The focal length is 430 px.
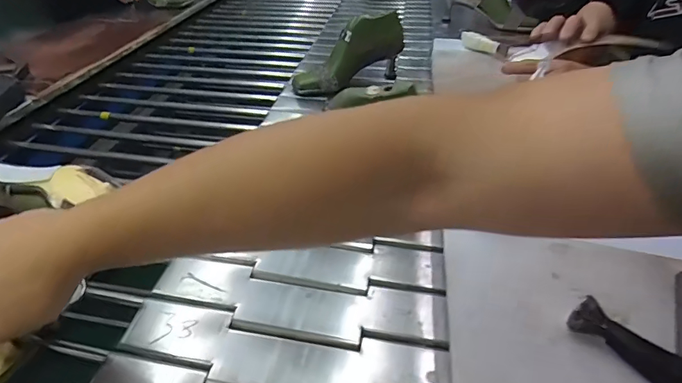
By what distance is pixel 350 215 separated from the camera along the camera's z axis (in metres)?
0.263

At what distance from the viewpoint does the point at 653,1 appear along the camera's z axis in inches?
32.34

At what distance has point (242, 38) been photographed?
1.171m

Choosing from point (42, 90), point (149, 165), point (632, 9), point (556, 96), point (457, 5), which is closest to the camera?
point (556, 96)

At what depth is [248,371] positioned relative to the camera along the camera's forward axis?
1.257ft

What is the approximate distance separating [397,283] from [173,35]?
1.050 metres

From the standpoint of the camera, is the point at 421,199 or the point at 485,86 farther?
the point at 485,86

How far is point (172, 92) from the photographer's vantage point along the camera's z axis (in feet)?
2.789

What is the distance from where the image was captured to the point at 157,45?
1.106 metres

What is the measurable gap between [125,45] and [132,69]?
132 millimetres

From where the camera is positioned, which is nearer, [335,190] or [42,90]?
[335,190]

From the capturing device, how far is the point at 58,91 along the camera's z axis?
0.800 metres

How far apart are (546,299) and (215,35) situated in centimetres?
113.0

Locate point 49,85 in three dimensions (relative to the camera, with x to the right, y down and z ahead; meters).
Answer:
(-0.542, -0.197, 0.767)

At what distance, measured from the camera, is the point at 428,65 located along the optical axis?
38.74 inches

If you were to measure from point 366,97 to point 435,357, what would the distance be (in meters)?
0.302

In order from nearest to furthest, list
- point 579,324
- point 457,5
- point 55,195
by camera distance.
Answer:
point 579,324 → point 55,195 → point 457,5

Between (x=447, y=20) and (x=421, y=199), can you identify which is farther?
(x=447, y=20)

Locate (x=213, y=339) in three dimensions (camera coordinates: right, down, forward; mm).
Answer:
(-120, 139, 405)

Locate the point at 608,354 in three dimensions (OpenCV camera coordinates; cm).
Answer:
(20.0, 12.2, 34.4)

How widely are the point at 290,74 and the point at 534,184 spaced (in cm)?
79.8

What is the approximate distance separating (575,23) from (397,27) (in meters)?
0.302

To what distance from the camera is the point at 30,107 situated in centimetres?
73.2
